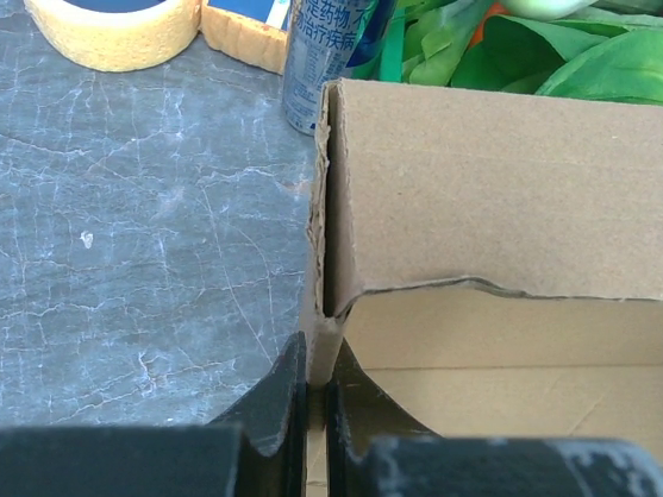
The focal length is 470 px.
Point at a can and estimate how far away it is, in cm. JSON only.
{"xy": [335, 35], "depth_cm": 22.5}
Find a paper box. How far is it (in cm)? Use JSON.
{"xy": [504, 240], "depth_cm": 8.5}
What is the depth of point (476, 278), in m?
0.079
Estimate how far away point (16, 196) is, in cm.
26.5
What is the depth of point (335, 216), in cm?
9.4
